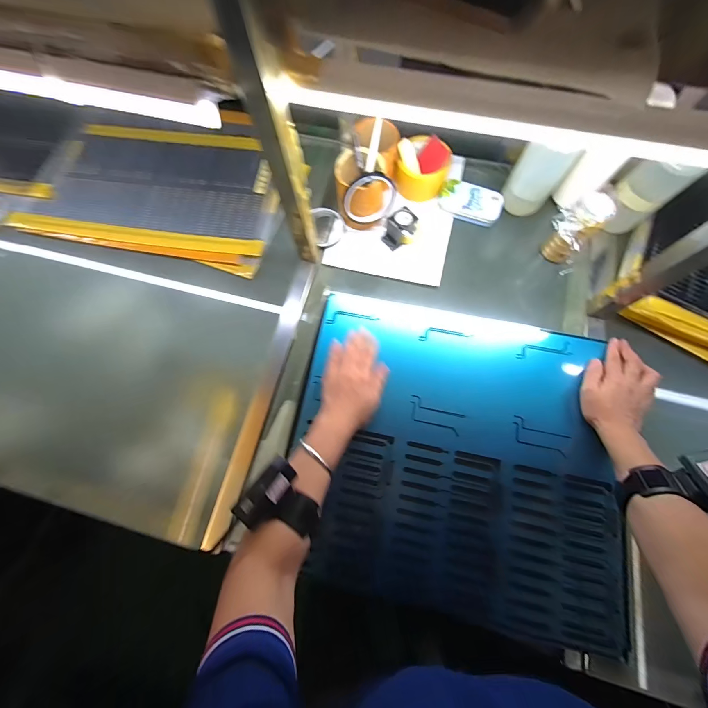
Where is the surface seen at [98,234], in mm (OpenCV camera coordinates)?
(-488, -228, 585)

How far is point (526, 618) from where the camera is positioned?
41.3 centimetres

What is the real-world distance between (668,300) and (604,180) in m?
0.224

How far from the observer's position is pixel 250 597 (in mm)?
273

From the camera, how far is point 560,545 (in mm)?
431

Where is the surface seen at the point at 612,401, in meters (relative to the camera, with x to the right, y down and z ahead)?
(0.382, 0.070, 0.452)

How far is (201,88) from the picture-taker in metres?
0.298

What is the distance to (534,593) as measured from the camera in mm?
420

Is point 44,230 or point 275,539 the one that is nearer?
point 275,539

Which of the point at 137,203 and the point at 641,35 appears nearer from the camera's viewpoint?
the point at 641,35

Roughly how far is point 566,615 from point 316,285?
24.13 inches

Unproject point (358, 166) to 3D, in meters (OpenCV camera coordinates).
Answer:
(0.008, -0.318, 0.520)

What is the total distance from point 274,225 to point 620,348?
63.0 cm

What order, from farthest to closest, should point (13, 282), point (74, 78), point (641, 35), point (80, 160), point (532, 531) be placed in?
point (13, 282) > point (80, 160) > point (532, 531) > point (74, 78) > point (641, 35)

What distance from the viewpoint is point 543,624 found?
409mm

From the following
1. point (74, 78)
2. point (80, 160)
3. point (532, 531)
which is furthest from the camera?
point (80, 160)

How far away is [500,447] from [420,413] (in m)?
0.130

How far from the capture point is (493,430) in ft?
1.550

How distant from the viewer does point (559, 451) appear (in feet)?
1.523

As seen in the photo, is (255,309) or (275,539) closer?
(275,539)

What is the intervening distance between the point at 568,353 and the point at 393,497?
1.195ft

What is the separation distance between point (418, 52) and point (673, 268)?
393mm

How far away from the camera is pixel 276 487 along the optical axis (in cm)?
32.5
